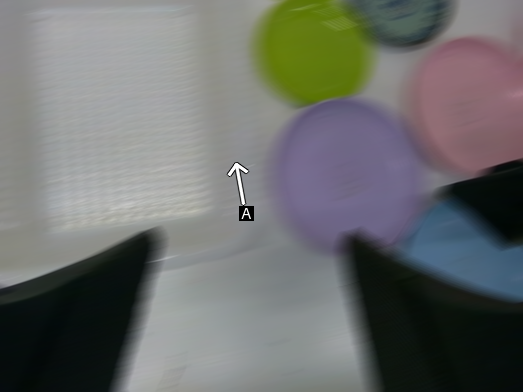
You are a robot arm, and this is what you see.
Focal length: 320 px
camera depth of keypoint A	29.6 cm.
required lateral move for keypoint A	Left.
